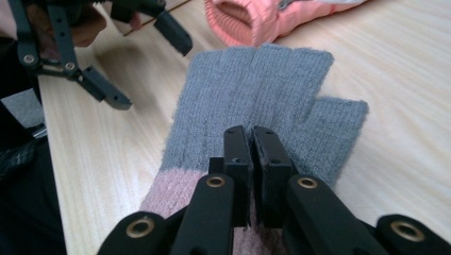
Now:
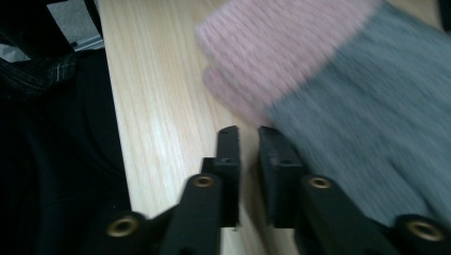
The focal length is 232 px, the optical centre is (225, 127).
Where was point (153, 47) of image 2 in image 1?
[85, 135]
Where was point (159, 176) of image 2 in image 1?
[87, 232]
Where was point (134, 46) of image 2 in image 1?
[71, 136]
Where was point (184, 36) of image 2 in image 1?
[107, 124]
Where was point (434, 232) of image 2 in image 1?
on the gripper
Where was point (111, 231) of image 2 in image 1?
on the gripper
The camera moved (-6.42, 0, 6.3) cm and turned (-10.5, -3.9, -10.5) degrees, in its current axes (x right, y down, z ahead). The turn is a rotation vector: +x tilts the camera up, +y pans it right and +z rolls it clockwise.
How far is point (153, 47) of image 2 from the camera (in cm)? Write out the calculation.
Same point in image 1: (85, 135)
Lens distortion: small
Without the rotation = (85, 135) rotated by (10.5, 3.9, 10.5) degrees = (108, 69)
Disparity in x = 108 - 153 = -45 px
Pixels from centre = 108 - 225 = -117 px
Depth = (focal length * move right - pixels from centre * move ahead) / disparity = (232 * (-6.42) - (-117) * 6.3) / (-45) = (-1489.44 - (-737.1)) / (-45) = -752.34 / (-45) = 16.7 cm
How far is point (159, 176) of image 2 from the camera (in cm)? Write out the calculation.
Same point in image 1: (87, 232)
Lens distortion: small
Without the rotation = (87, 232) rotated by (10.5, 3.9, 10.5) degrees = (102, 159)
Disparity in x = 102 - 159 = -57 px
Pixels from centre = 102 - 225 = -123 px
Depth = (focal length * move right - pixels from centre * move ahead) / disparity = (232 * (-6.42) - (-123) * 6.3) / (-57) = (-1489.44 - (-774.9)) / (-57) = -714.54 / (-57) = 12.5 cm
